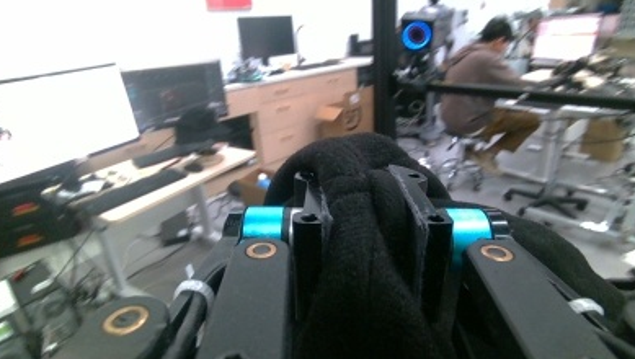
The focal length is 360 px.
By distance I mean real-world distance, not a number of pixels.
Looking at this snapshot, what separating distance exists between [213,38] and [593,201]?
3.14 metres

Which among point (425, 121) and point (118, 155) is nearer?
point (118, 155)

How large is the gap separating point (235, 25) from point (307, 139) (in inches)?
47.86

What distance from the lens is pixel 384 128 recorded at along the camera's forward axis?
1.63m

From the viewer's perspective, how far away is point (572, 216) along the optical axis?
6.901 ft

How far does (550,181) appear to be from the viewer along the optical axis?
8.141 ft

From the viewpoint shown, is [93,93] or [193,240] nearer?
[93,93]

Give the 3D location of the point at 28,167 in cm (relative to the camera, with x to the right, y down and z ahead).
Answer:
(-110.8, -4.7, 136.7)

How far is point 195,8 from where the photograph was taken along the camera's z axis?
289.0cm

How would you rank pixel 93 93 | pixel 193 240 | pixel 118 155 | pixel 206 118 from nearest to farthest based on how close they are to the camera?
pixel 93 93 < pixel 206 118 < pixel 118 155 < pixel 193 240

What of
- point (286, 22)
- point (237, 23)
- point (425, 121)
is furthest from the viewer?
point (425, 121)

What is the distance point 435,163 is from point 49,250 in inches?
115.31

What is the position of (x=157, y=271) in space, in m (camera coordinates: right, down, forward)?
(-0.911, 0.526, 2.028)

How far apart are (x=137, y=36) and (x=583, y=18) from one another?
10.355ft

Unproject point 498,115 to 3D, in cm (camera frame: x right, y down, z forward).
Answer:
(126.8, -45.2, 244.8)

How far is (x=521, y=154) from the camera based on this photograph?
3200 mm

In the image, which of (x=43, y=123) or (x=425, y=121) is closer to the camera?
(x=43, y=123)

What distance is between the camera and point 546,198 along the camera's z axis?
227.3 cm

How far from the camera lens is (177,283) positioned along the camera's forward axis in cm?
192.6

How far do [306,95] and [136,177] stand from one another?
195.7 centimetres

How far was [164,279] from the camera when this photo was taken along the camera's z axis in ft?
6.41

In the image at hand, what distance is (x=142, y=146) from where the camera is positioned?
205.8cm

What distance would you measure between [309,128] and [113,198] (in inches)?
86.54
